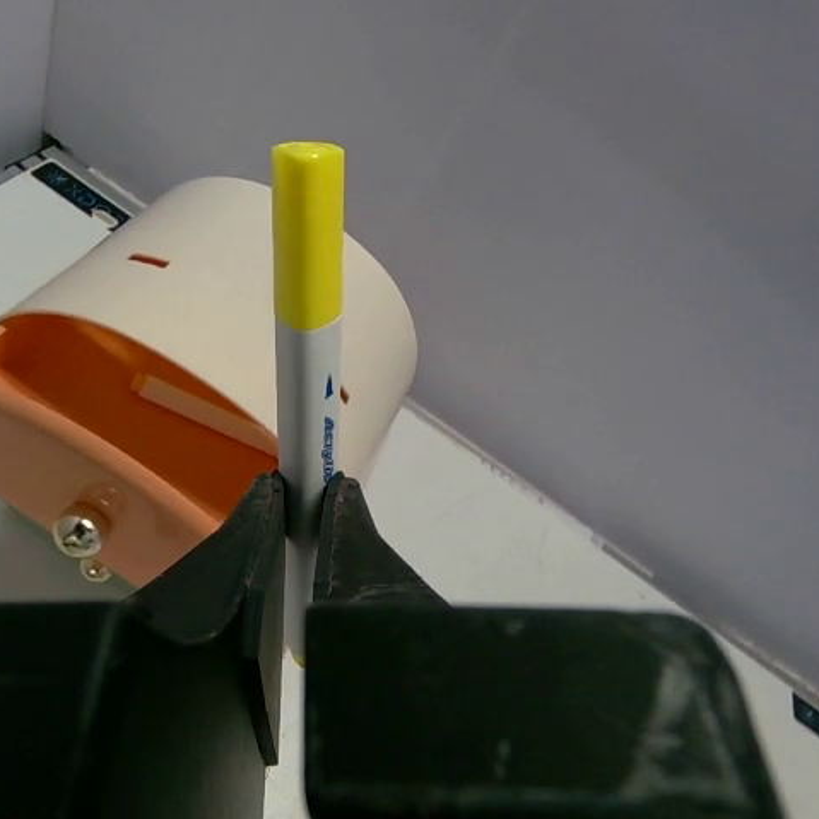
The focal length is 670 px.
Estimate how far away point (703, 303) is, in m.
0.55
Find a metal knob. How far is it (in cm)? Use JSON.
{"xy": [79, 530], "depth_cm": 28.0}
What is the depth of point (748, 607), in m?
0.73
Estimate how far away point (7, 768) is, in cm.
3.0
